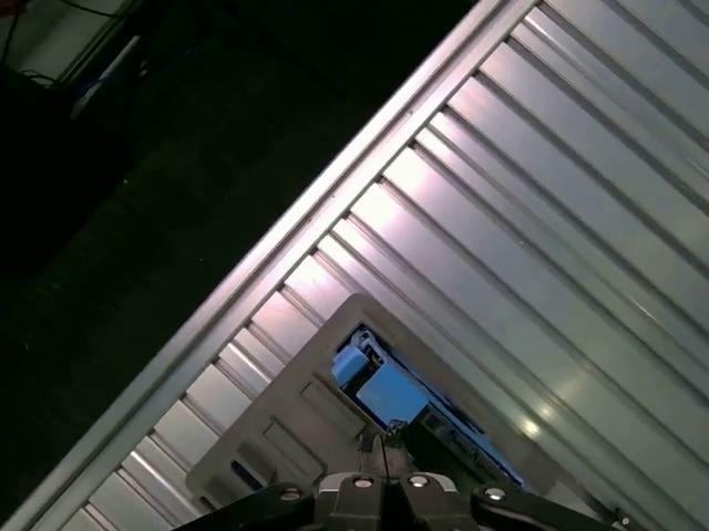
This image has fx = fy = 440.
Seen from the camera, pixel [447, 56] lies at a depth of 0.359 m.
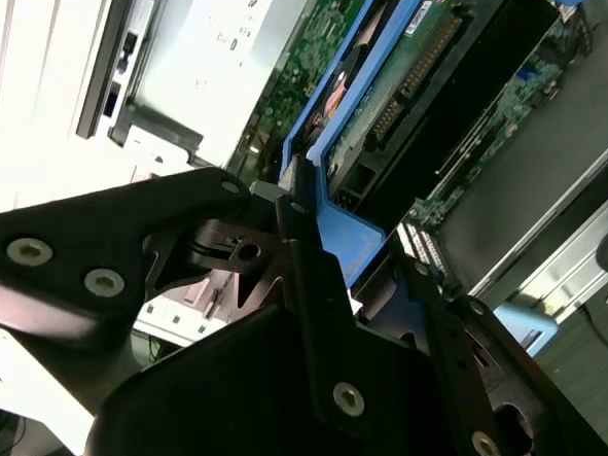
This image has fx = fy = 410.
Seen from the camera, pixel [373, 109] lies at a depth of 0.138 m.
